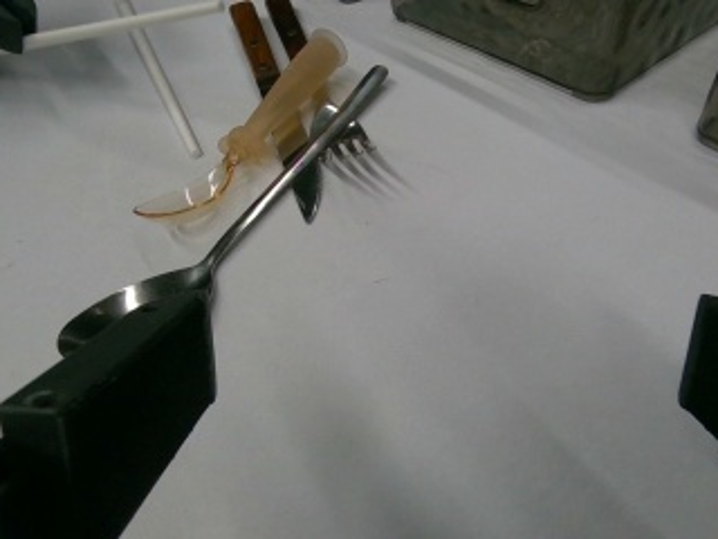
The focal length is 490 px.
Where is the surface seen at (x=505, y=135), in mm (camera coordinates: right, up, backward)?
(62, 57, -202)

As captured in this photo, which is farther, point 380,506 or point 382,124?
point 382,124

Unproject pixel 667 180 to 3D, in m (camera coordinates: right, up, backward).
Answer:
(0.113, 0.033, -0.170)

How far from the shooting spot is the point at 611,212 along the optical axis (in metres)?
0.17

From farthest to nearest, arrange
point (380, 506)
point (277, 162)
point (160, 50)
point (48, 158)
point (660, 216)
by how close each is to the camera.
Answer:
1. point (160, 50)
2. point (48, 158)
3. point (277, 162)
4. point (660, 216)
5. point (380, 506)

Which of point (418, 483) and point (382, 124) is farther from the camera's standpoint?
point (382, 124)

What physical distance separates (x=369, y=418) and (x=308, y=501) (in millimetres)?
26

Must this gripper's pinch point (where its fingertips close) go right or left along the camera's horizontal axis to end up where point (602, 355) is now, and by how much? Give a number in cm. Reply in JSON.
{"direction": "right", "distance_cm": 5.1}

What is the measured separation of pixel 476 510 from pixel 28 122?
1.010 feet

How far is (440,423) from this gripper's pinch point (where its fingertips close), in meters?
0.04

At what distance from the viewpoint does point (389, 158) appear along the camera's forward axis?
0.678 feet

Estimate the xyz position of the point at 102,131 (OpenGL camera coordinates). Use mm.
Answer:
(-134, 73, -266)

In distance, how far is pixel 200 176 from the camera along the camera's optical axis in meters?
0.22

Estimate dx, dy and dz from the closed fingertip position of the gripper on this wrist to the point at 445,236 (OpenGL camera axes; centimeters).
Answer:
(1.3, 1.8, -6.1)

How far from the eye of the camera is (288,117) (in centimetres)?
22.3

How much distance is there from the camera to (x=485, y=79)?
0.760ft

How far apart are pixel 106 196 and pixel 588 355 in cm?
20.9

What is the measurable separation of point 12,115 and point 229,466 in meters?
0.27

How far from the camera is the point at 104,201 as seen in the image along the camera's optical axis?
22.6 cm

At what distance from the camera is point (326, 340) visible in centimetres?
15.5

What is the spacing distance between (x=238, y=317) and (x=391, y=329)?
0.05 m

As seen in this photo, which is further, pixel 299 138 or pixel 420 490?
pixel 299 138

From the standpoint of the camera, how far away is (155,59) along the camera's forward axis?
304 mm

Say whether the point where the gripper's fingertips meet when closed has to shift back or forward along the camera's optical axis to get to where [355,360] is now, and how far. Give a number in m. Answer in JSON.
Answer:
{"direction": "forward", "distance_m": 0.037}

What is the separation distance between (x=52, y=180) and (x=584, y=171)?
241mm

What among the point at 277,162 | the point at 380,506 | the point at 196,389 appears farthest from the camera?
the point at 277,162

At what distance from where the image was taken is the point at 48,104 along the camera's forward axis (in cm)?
29.8
